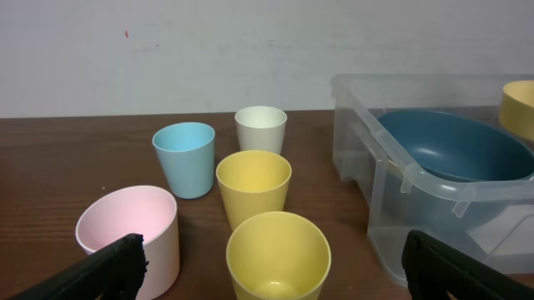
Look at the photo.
Poking the yellow cup near 253,172 so it drifts toward the pink cup near 136,209: right or left side, as the camera sees it?
right
Counting the pink cup near 136,209 and the yellow cup near 253,172, how many lie further right in the image than the yellow cup near 253,172: one or none?
none
If you slide a sheet of paper up over the printed photo from its bottom edge, which of the light blue cup near 184,141 or the pink cup near 136,209 gets hidden first?
the pink cup
In a Cartesian frame with y pointing up over the image, would subtracting the y of the pink cup near 136,209 from the y of the light blue cup near 184,141 give a positive or negative number?
positive
Tapping the light blue cup near 184,141 on its left edge sends it which way, away from the centre or toward the centre of the image?
toward the centre
